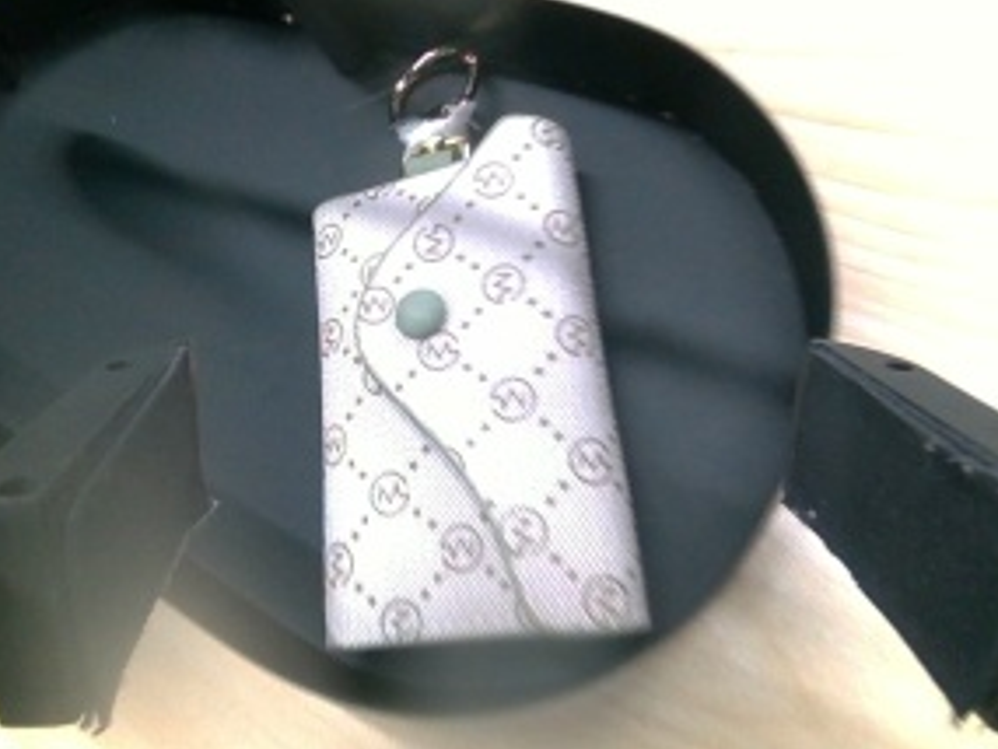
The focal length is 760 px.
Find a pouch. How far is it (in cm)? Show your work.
Pixel: (474, 386)
Endpoints: (459, 162), (489, 633)
Size in the image = sqrt((489 - 459)^2 + (633 - 162)^2) = 472 px
Actual size: about 9.5 cm
Depth = focal length * actual size / size in the image = 760 * 9.5 / 472 = 15.3 cm
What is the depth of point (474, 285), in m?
0.153
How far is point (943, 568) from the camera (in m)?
0.072
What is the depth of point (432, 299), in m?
0.153
